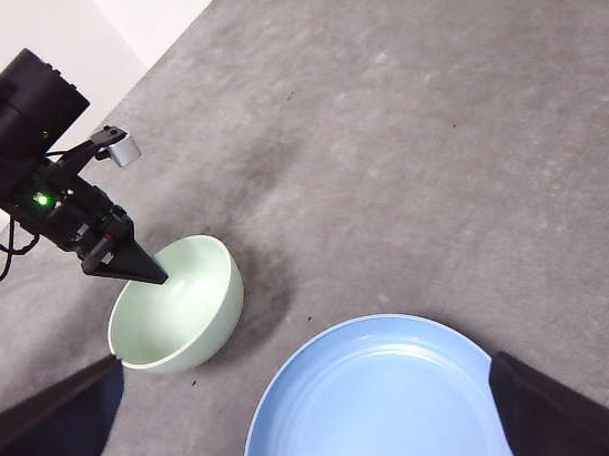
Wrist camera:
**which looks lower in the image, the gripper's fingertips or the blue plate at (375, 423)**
In the image, the blue plate at (375, 423) appears lower than the gripper's fingertips.

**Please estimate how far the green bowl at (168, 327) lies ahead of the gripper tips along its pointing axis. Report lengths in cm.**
Around 33 cm to go.

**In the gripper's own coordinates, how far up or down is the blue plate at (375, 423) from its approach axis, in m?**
It's 0.18 m down.

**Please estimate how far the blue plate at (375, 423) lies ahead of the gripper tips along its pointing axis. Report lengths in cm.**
Around 19 cm to go.

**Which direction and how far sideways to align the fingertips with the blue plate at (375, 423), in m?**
About 0.05 m to the right, I think.

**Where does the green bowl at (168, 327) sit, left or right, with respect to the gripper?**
Left, that's it.

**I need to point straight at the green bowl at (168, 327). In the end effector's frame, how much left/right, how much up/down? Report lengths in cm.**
It's 14 cm to the left and 18 cm down.

